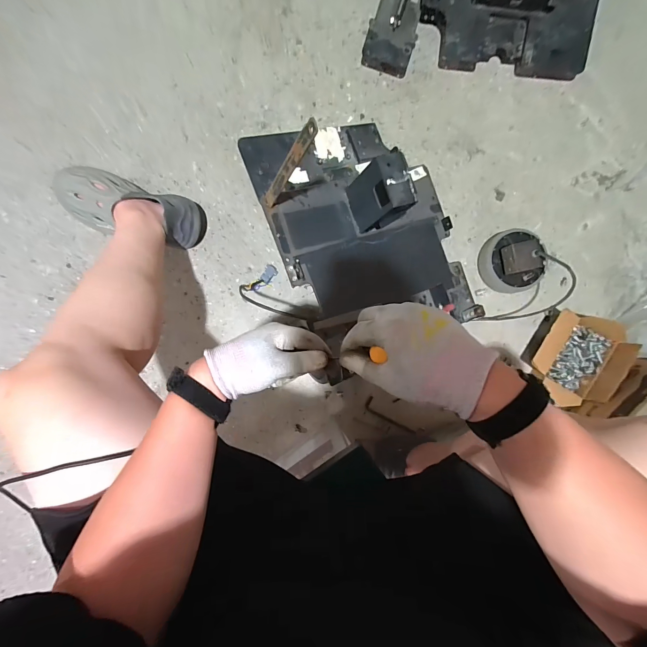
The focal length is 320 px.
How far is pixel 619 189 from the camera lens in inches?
32.72

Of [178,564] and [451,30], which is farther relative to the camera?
[451,30]

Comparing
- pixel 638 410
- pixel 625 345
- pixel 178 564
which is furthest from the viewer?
pixel 625 345

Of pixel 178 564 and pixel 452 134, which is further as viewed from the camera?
pixel 452 134

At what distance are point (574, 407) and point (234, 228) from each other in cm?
90.3

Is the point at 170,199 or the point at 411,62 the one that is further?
the point at 411,62

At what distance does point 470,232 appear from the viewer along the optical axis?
82.2 centimetres

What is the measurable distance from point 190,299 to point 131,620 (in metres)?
0.628

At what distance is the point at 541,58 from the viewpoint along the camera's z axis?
31.51 inches

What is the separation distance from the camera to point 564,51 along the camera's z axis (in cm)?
79.6

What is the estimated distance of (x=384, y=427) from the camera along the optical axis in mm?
810

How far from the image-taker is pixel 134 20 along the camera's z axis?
76.4cm

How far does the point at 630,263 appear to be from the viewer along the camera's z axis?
2.709 ft

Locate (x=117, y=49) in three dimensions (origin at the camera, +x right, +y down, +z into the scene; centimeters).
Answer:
(-47.5, -62.0, 75.2)

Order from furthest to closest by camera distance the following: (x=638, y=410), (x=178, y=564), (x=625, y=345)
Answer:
(x=625, y=345), (x=638, y=410), (x=178, y=564)

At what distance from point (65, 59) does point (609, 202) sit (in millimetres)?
1306

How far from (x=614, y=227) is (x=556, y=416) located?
825 mm

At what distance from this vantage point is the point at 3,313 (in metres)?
0.731

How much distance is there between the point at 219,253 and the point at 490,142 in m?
0.700

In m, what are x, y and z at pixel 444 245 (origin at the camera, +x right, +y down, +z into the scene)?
(0.285, -0.182, 0.805)

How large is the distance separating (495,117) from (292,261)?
0.638 metres

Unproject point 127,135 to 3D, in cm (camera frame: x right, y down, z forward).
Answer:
(-46.6, -43.7, 76.3)

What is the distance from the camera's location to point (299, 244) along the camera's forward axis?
0.619 metres
